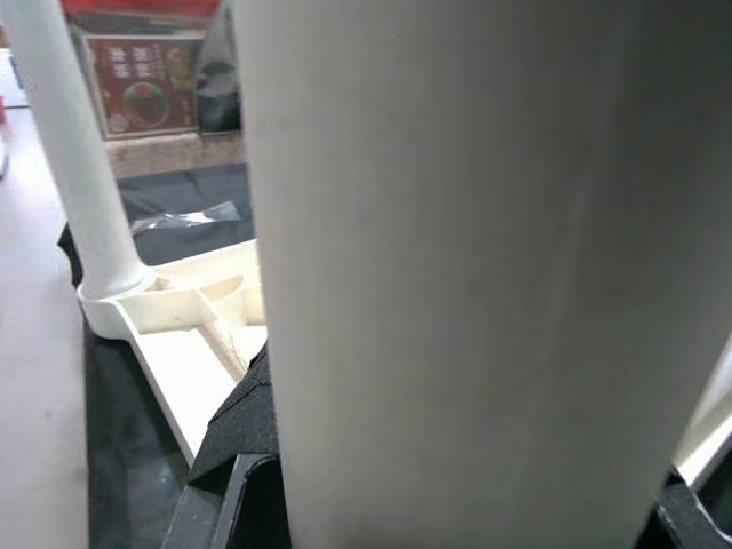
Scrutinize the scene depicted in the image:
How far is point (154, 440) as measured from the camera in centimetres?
23.8

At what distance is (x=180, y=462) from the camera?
22.6 cm

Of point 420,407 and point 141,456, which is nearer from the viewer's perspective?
point 420,407

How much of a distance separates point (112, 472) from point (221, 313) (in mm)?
113

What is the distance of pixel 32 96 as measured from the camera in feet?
0.915

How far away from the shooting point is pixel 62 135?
28.8 centimetres

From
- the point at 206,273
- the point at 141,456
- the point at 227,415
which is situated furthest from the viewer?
the point at 206,273

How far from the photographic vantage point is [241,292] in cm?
32.2

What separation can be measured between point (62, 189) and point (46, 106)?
5.0cm

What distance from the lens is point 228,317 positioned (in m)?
0.310

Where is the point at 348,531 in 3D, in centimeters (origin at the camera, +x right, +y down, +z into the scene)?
(-0.3, 3.4, 6.0)

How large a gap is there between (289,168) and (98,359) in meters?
0.296

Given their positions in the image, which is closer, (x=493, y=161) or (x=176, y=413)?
(x=493, y=161)

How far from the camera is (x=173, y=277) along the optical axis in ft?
1.070

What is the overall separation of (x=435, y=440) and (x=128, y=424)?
0.244 m

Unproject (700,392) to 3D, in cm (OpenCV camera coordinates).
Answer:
(4.2, 1.5, 5.8)

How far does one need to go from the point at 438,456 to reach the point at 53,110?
328mm

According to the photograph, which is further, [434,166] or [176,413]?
[176,413]

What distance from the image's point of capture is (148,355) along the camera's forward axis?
0.269 meters

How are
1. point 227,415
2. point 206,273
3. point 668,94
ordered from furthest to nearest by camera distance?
point 206,273, point 227,415, point 668,94

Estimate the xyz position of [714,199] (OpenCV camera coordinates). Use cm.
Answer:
(3.4, -0.7, 4.5)

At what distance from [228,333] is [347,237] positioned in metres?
0.271

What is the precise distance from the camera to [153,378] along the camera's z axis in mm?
258
